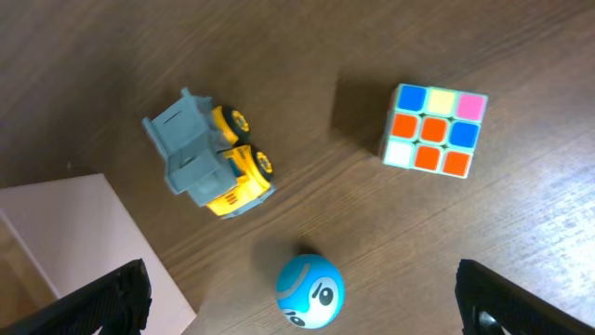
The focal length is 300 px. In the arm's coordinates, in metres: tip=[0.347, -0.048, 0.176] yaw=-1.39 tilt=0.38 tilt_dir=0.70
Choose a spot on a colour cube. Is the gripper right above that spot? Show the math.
Colour cube: pixel (432, 129)
Spot straight below the gripper: (335, 185)
Offset right in the image ≈ 0.067 m
Offset up in the image ≈ 0.050 m
Image right, in the arm's axes = (cos(yaw), sin(yaw)) = (cos(-1.39), sin(-1.39)) = (0.180, -0.984)
Image up, in the arm's axes = (-sin(yaw), cos(yaw)) = (0.984, 0.180)
Move = offset right × image right + offset up × image up = 0.067 × (0.180, -0.984) + 0.050 × (0.984, 0.180) = (0.061, -0.057) m
Goal = tip + move = (0.347, -0.048) + (0.061, -0.057) = (0.408, -0.105) m
Length of the move = √(0.061² + (-0.057)²) = 0.083 m
Lined up (within 0.02 m)? 0.083 ≥ 0.02, so no
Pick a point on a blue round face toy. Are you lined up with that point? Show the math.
Blue round face toy: pixel (310, 287)
Spot straight below the gripper: (335, 185)
Offset right in the image ≈ -0.014 m
Offset up in the image ≈ -0.071 m
Image right, in the arm's axes = (cos(yaw), sin(yaw)) = (cos(-1.39), sin(-1.39)) = (0.180, -0.984)
Image up, in the arm's axes = (-sin(yaw), cos(yaw)) = (0.984, 0.180)
Move = offset right × image right + offset up × image up = -0.014 × (0.180, -0.984) + (-0.071) × (0.984, 0.180) = (-0.072, 0.001) m
Goal = tip + move = (0.347, -0.048) + (-0.072, 0.001) = (0.275, -0.047) m
Length of the move = √((-0.072)² + 0.001²) = 0.072 m
Lined up (within 0.02 m)? 0.072 ≥ 0.02, so no
